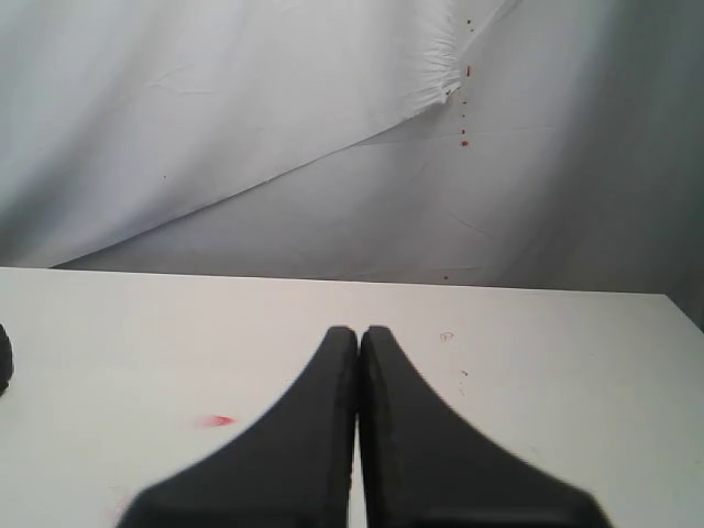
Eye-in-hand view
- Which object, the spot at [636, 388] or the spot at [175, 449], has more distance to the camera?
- I think the spot at [636, 388].
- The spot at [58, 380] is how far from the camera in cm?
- The camera is 51.2 cm from the spot at [58, 380].
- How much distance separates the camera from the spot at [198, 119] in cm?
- About 93.7 cm from the camera.
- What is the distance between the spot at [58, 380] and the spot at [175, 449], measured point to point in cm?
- Somewhere around 16.4 cm.
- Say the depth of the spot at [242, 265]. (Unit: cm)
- I'd say 104.2 cm.
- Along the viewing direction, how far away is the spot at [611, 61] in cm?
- Close to 85.4 cm.
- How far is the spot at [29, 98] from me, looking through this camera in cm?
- I'd say 92.3 cm.
